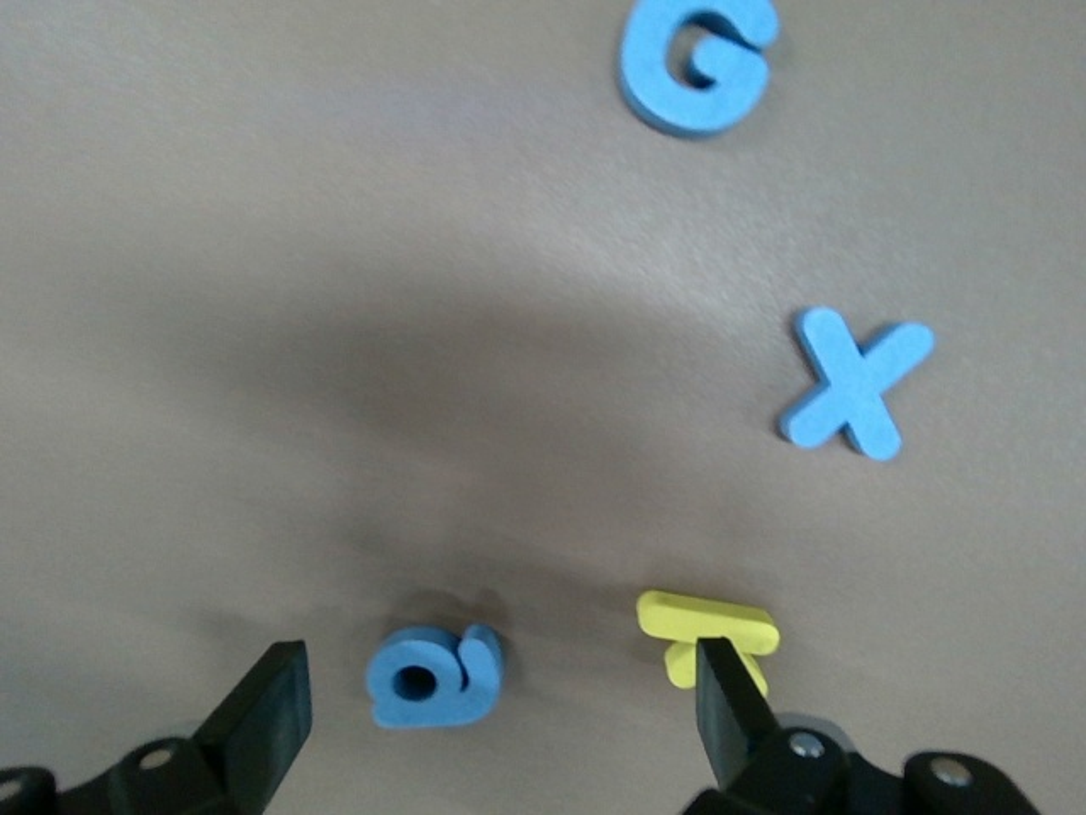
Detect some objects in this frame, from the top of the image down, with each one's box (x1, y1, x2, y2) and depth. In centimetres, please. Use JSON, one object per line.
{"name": "blue letter G", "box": [619, 0, 779, 138], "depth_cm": 13.7}
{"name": "blue letter X", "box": [779, 307, 935, 460], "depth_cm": 14.6}

